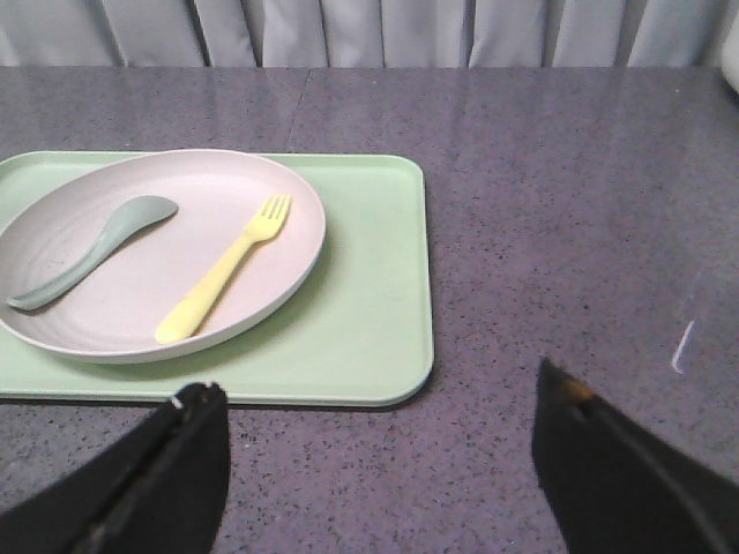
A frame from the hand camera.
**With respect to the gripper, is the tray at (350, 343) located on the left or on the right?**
It's left for the tray at (350, 343).

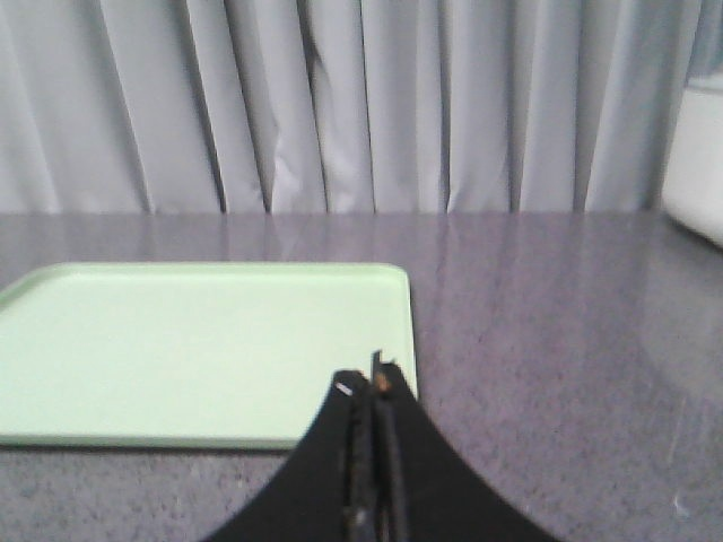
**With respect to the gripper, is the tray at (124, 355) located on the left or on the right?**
It's left for the tray at (124, 355).

